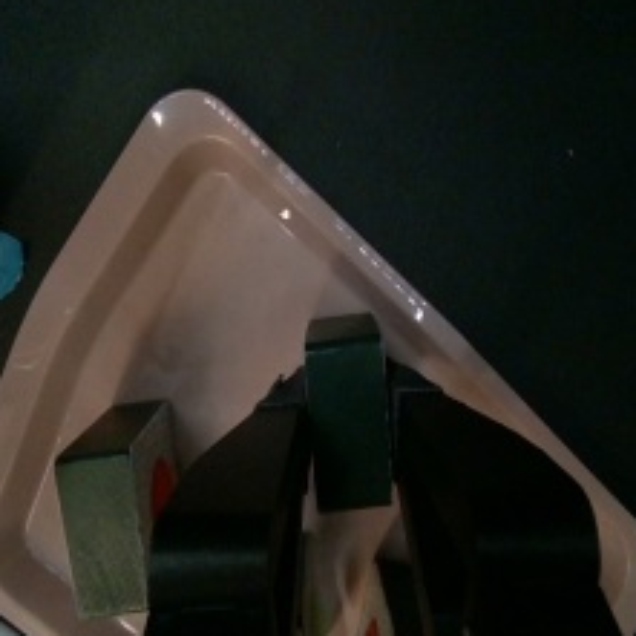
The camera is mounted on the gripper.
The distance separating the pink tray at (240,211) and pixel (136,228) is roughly 33 mm.
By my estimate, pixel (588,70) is 148 mm from the camera.
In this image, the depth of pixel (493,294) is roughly 156 mm.
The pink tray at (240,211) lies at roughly 148 mm from the camera.
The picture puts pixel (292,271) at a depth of 151 mm.
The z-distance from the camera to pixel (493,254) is 154 mm.
